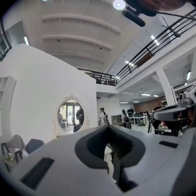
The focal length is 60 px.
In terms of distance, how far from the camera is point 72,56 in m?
4.314

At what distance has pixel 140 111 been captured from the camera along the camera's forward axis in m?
5.340

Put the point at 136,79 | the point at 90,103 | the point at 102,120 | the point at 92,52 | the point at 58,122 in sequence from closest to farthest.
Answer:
the point at 58,122 < the point at 90,103 < the point at 136,79 < the point at 102,120 < the point at 92,52

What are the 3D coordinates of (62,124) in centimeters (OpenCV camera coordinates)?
(-62.7, 44.5, 89.1)

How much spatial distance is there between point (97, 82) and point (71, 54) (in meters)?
3.558

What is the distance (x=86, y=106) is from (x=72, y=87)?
453 mm

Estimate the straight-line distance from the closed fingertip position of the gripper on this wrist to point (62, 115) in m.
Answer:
1.080

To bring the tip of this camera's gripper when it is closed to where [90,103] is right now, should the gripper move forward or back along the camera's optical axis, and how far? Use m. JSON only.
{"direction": "forward", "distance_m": 1.030}

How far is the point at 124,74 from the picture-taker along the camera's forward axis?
3.144 metres

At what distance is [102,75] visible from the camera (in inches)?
145.46

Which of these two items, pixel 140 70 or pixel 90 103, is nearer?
pixel 90 103

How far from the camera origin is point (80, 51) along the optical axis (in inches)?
159.69

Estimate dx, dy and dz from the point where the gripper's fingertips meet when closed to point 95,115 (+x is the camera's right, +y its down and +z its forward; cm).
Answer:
(-8.6, 28.9, 100.6)

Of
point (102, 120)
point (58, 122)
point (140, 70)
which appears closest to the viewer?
point (58, 122)

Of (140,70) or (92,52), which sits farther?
(92,52)

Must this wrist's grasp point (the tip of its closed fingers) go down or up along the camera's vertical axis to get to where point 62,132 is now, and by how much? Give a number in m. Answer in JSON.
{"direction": "down", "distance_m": 0.503}

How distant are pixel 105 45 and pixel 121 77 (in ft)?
9.740

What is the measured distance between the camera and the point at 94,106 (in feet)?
3.781

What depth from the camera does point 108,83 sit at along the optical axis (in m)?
3.575

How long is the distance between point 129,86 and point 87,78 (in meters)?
2.296

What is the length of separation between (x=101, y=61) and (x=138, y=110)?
6611 millimetres

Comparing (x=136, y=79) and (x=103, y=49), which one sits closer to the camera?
(x=136, y=79)

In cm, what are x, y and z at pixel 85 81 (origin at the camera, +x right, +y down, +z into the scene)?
(-27.6, -36.2, 123.8)

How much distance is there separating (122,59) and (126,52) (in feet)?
2.552

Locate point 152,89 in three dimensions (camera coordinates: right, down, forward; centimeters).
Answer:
(445.1, -69.2, 342.1)

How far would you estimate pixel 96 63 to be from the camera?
5.383 meters

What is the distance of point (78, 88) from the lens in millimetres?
1130
